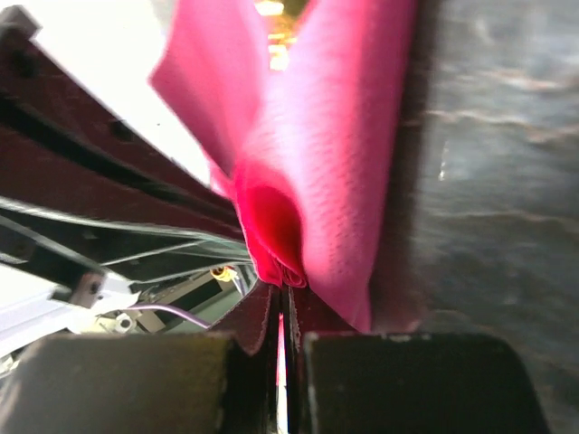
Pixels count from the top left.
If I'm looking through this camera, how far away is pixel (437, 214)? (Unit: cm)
6.0 centimeters
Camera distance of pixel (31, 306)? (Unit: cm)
40.1 centimeters
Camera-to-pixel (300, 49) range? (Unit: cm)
6.0 centimeters
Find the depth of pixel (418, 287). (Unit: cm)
7.9 centimeters
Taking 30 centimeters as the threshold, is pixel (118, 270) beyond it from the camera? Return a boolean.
false
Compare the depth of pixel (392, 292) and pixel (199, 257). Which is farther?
pixel (199, 257)
